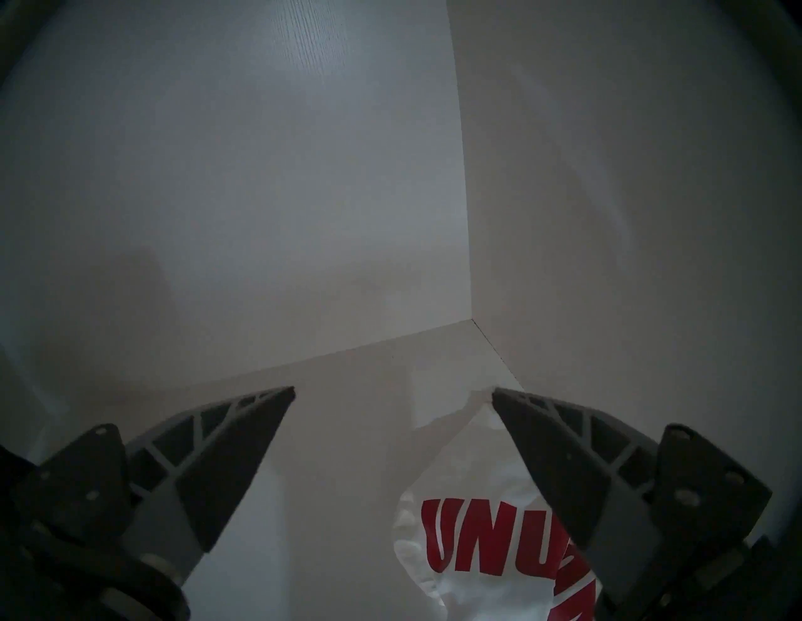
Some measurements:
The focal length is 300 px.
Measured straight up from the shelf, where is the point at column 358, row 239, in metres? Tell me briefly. It's 0.196 m up.
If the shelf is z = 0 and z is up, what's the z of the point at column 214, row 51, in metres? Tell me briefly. Its height is 0.472 m.
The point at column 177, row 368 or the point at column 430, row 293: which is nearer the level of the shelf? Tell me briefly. It's the point at column 177, row 368.
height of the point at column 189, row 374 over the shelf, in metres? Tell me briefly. It's 0.026 m up.
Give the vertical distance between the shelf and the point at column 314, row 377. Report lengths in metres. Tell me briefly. Its height is 0.000 m.
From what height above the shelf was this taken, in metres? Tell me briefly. It's 0.339 m up.
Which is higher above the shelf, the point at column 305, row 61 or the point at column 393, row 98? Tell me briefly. The point at column 305, row 61 is higher.
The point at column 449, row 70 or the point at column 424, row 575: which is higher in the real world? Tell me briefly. It's the point at column 449, row 70.
